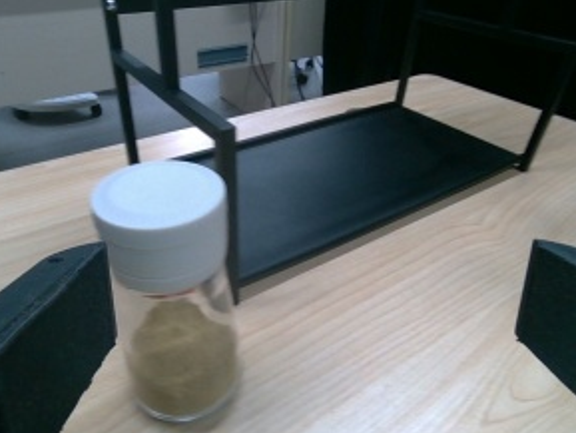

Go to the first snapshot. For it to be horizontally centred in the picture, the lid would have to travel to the right.
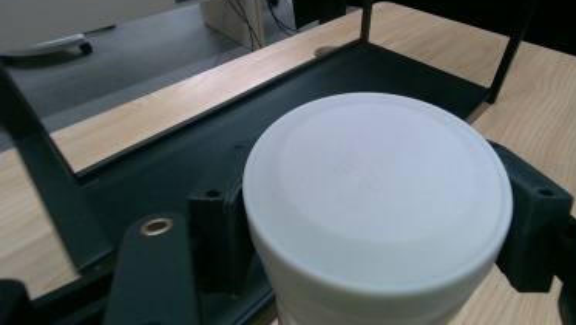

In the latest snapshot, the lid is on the right.
